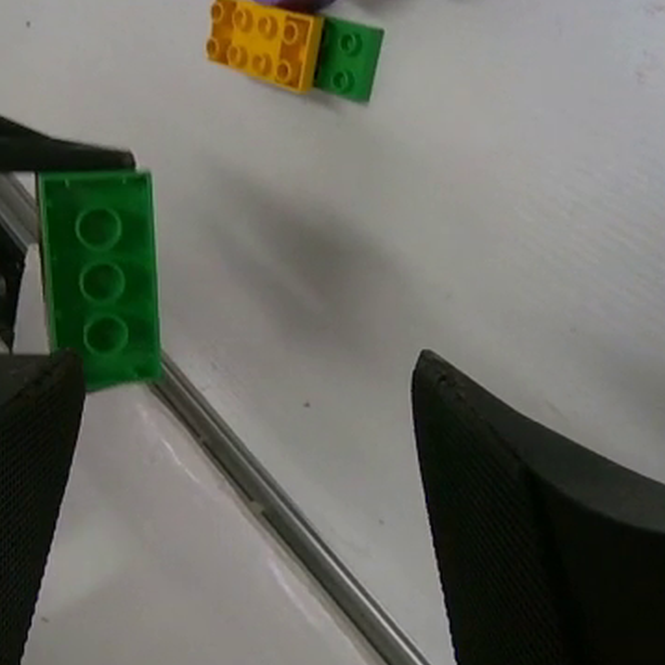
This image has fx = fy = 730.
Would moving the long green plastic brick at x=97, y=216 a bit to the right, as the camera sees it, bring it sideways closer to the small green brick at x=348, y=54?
Yes
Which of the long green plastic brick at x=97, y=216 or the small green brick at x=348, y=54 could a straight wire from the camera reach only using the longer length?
The small green brick
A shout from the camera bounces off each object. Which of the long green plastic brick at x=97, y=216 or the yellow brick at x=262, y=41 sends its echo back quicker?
The long green plastic brick
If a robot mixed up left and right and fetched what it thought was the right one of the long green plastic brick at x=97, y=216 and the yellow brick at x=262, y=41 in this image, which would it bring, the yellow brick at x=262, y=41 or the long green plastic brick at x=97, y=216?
The long green plastic brick
